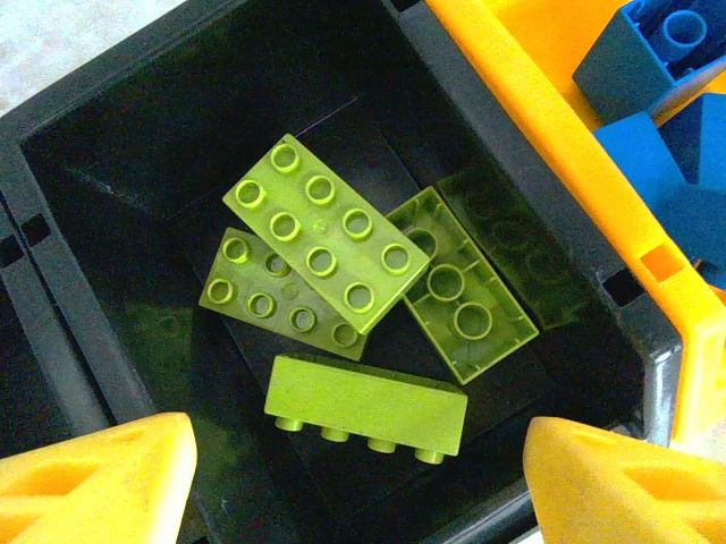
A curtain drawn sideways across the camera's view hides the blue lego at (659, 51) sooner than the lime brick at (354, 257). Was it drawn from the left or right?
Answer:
Right
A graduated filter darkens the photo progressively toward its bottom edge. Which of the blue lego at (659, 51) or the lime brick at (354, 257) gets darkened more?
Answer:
The lime brick
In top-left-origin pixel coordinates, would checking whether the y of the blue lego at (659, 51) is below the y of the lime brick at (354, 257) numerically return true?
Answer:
Yes
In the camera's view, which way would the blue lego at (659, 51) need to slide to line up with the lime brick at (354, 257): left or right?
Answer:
Left
